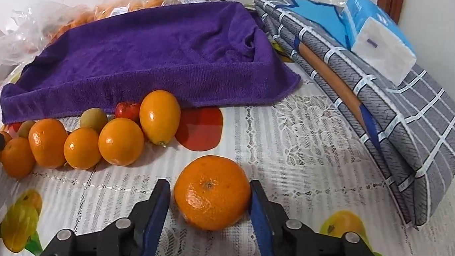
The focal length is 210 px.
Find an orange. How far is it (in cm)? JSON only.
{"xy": [212, 189], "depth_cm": 9.8}
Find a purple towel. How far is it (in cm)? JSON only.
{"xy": [205, 53], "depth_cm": 22.6}
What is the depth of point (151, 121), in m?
0.141
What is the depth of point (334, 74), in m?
0.156
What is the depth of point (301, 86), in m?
0.189
